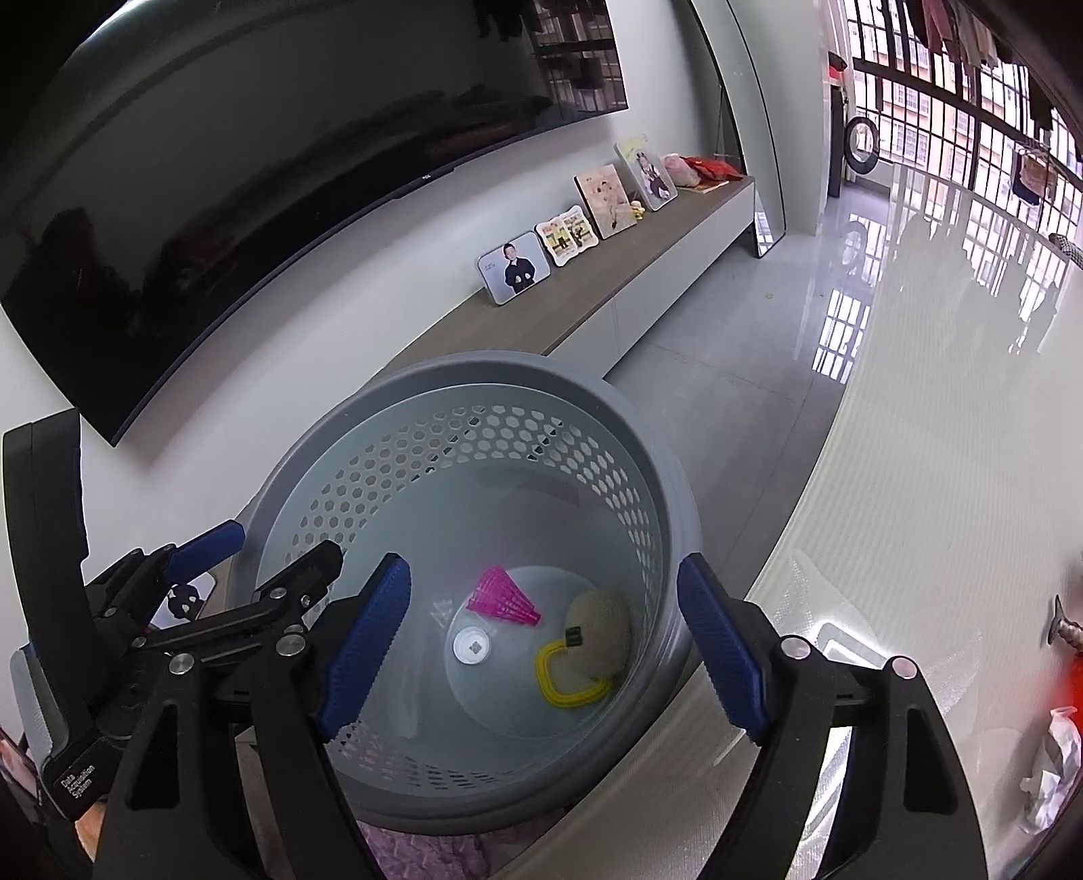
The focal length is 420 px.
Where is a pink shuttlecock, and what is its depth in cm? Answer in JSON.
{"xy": [504, 596], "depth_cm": 40.6}
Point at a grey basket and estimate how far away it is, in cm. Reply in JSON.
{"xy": [629, 433], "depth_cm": 19.7}
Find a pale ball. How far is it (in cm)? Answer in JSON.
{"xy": [602, 625], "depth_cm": 37.2}
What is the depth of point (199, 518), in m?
0.63
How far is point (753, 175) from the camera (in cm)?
132.3
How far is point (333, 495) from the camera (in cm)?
27.5
